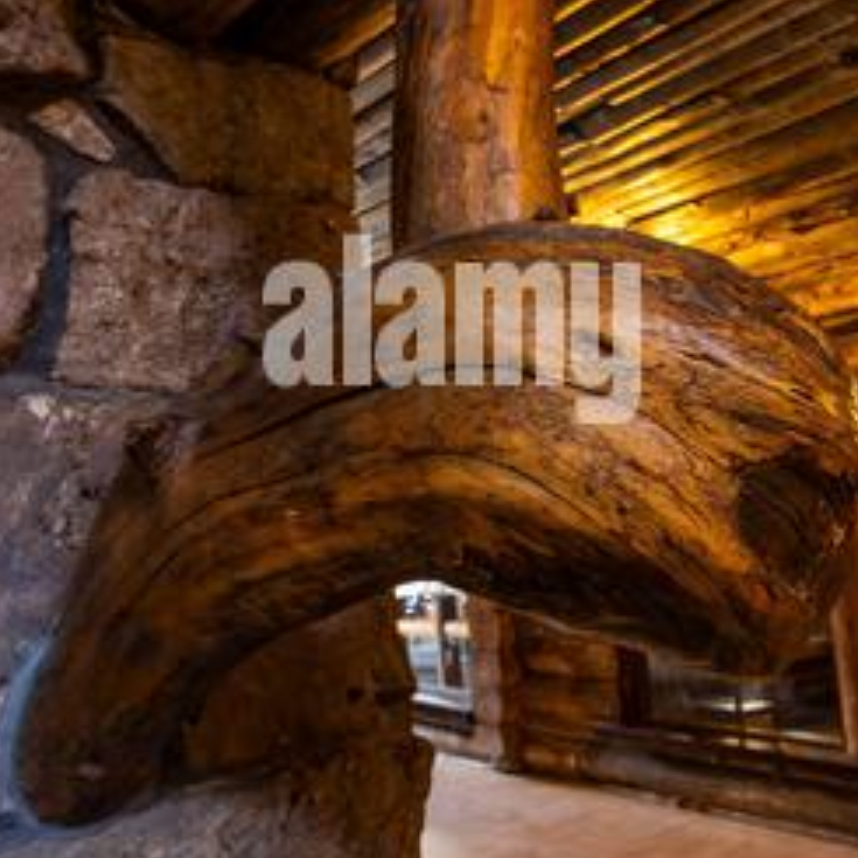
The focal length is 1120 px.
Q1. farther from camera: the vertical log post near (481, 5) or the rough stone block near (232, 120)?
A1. the rough stone block

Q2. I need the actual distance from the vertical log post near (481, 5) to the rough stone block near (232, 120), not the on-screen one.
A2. 0.60 meters

